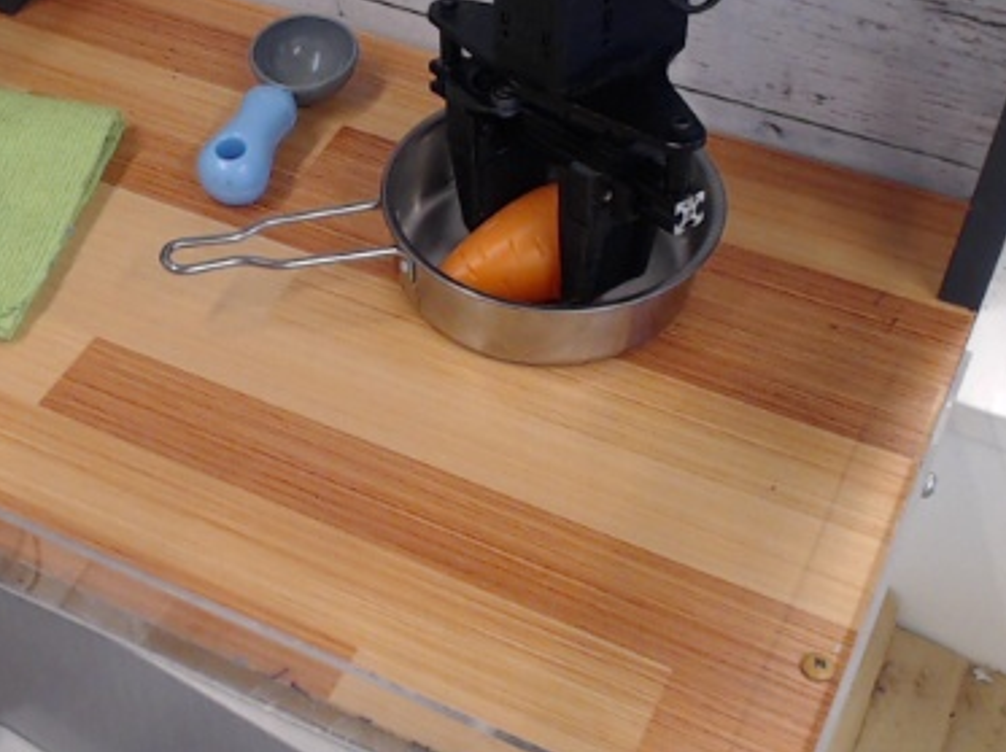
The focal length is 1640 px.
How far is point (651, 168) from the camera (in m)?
0.43
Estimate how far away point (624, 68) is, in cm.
44.0
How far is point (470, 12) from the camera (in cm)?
47.0
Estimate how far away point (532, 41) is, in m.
0.43
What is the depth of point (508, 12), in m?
0.43
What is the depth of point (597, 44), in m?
0.43
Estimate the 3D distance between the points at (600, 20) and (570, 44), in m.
0.01
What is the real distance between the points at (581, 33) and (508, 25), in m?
0.02
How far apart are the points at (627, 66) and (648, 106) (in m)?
0.02
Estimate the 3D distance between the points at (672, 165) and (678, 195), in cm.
0.9
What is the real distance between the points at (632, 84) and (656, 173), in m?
0.02
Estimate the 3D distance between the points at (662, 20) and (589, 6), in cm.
3.0
